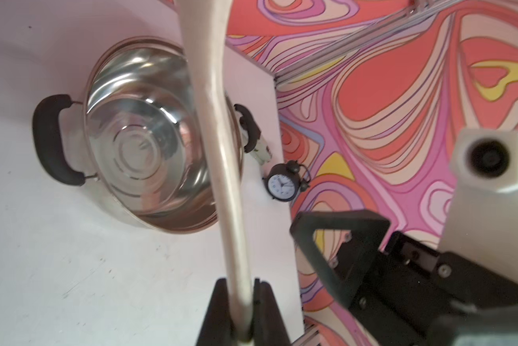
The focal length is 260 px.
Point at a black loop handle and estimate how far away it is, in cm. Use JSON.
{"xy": [47, 133], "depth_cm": 24.3}
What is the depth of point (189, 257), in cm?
47.4
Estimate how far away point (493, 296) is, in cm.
14.2
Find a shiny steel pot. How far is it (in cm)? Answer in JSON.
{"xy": [145, 146], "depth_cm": 45.5}
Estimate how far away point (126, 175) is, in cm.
41.6
